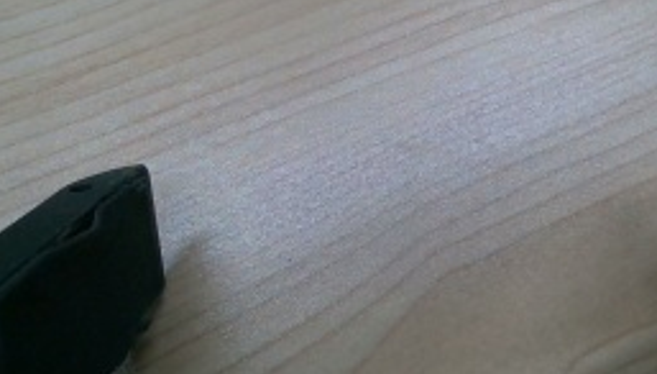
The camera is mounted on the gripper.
**Question:** Guess how far point 331,80 is from the lens. Give it in cm. Roughly is fine. Answer in a sentence.
**Answer:** The estimated depth of point 331,80 from the camera is 11 cm.

**Question:** Guess how far point 129,367 is from the lens. Give it in cm. Roughly is fine. Answer in a sentence.
**Answer:** The estimated depth of point 129,367 from the camera is 9 cm.

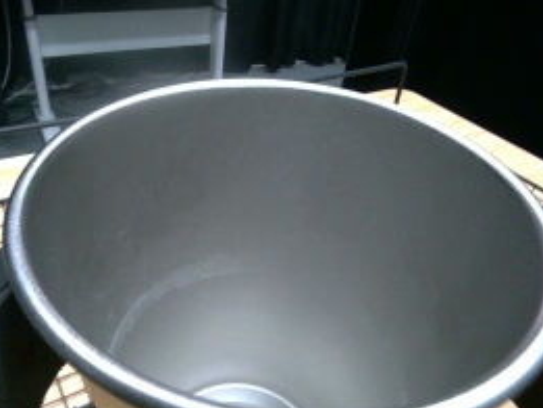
**Question:** Guess how far point 26,57 is from the lens. Give it in cm. Roughly is fine. Answer in a sentence.
**Answer:** The estimated depth of point 26,57 from the camera is 168 cm.

**Question:** Guess how far point 481,57 is from the lens. Give it in cm. Roughly is fine. Answer in a sentence.
**Answer:** The estimated depth of point 481,57 from the camera is 125 cm.

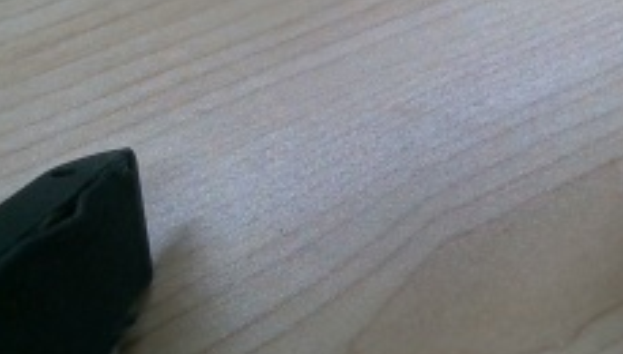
**Question:** Guess how far point 39,181 is from the lens. Give it in cm. Roughly is fine. Answer in a sentence.
**Answer:** The estimated depth of point 39,181 from the camera is 8 cm.

**Question:** Guess how far point 224,183 is from the lens. Give it in cm. Roughly is fine. Answer in a sentence.
**Answer:** The estimated depth of point 224,183 from the camera is 11 cm.

